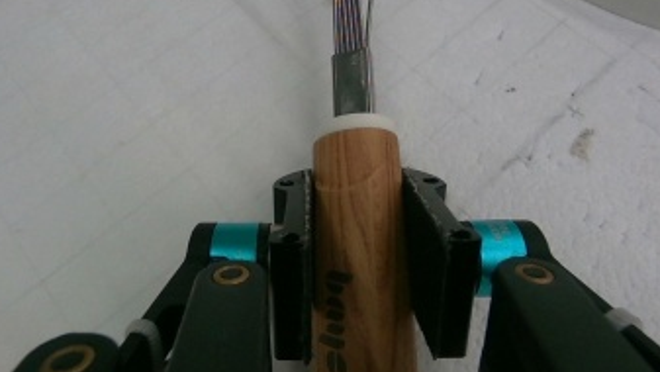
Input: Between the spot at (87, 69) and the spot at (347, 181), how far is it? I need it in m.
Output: 0.098
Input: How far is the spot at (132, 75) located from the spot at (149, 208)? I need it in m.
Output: 0.045
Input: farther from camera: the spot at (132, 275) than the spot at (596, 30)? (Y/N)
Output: N
